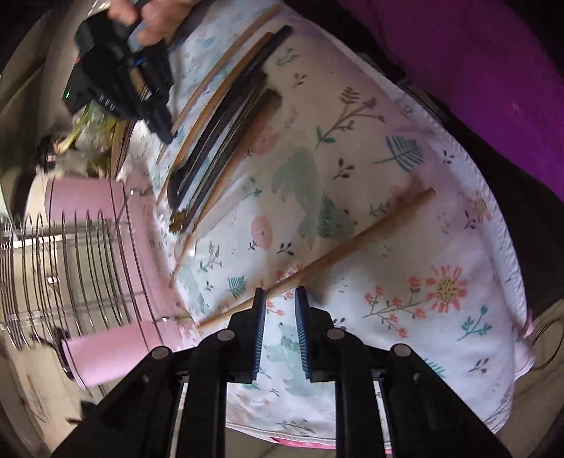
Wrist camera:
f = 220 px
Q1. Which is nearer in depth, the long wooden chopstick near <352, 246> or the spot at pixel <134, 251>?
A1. long wooden chopstick near <352, 246>

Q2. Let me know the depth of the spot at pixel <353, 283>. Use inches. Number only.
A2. 4.1

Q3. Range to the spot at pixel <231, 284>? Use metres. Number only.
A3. 0.175

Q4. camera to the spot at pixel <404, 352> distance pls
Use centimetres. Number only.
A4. 6.3

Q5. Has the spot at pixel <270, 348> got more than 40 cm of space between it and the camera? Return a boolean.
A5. False

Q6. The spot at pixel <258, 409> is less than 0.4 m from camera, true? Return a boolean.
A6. True

